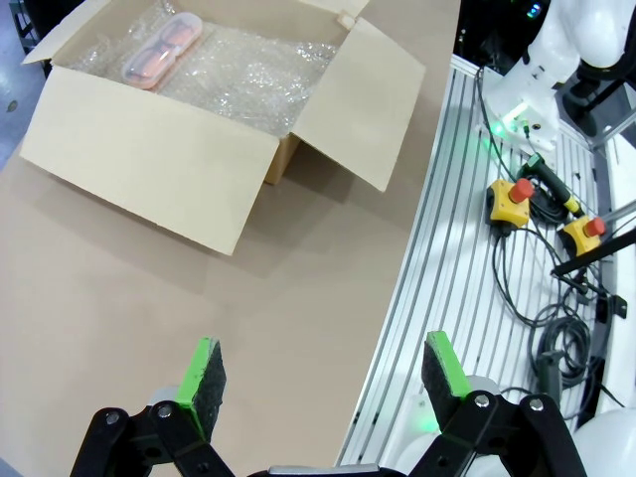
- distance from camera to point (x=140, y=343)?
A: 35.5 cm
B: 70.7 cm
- A: 35.5 cm
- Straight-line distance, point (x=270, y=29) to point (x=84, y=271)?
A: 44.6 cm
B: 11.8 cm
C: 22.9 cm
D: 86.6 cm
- A: 44.6 cm
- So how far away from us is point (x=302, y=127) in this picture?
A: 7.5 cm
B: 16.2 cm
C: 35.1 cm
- C: 35.1 cm
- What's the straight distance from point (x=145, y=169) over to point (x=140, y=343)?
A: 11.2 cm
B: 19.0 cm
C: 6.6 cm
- B: 19.0 cm
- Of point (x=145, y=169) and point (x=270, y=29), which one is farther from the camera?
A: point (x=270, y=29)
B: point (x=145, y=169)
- A: point (x=270, y=29)
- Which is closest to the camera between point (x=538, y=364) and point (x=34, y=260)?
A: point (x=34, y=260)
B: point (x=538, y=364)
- A: point (x=34, y=260)
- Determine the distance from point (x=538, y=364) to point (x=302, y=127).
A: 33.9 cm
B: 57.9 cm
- B: 57.9 cm
